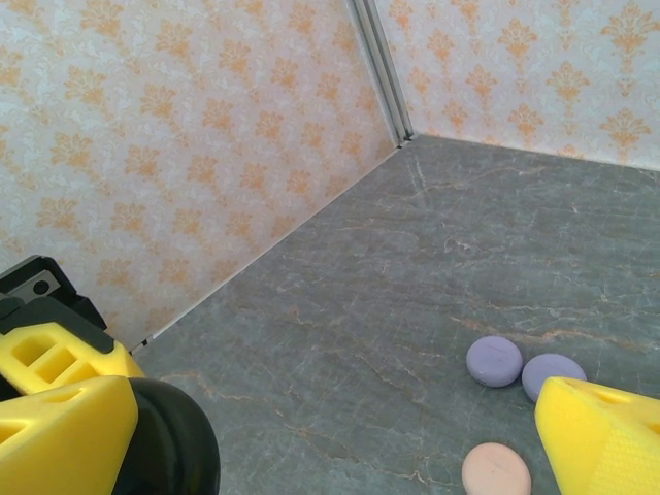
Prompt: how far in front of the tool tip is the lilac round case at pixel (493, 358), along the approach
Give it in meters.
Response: Looking down the gripper's axis, the fingertips are behind the lilac round case at pixel (493, 358) by 0.219 m.

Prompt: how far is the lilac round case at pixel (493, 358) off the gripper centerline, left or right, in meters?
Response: The lateral shift required before the jaws line up with the lilac round case at pixel (493, 358) is 0.147 m to the right.

